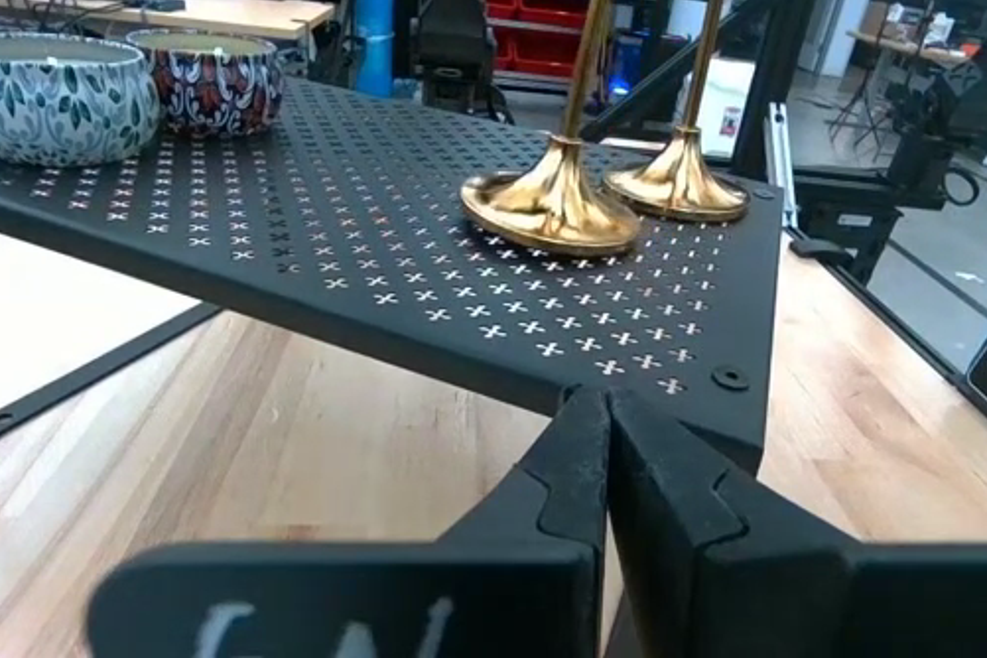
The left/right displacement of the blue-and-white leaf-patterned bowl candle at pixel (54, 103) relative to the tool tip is 17.6 cm left.
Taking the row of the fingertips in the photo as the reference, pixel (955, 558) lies below it.
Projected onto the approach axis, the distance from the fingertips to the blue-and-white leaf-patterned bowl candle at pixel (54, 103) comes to 12.4 cm.
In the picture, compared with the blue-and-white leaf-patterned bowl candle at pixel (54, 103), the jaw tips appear lower.
